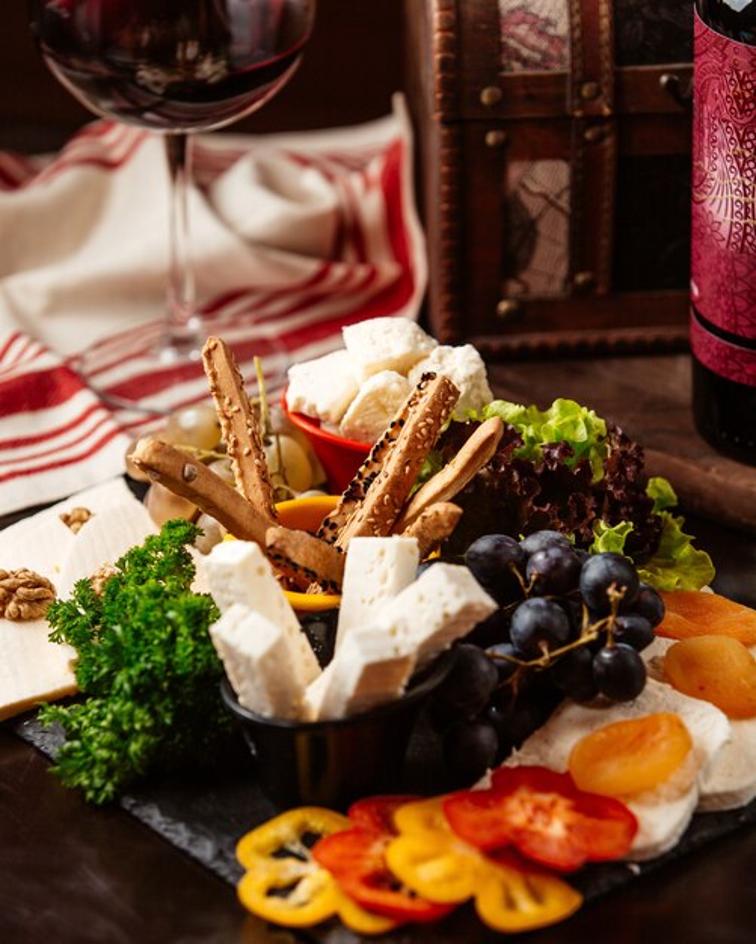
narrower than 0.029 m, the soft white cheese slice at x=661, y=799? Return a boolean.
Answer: false
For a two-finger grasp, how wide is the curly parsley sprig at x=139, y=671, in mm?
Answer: 57 mm
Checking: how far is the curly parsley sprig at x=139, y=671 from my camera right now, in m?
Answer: 0.781 m
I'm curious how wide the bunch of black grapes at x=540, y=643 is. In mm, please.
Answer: 87 mm
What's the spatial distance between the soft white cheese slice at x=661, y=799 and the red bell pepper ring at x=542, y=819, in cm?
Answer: 4.1 cm
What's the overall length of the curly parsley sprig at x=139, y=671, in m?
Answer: 0.093 m
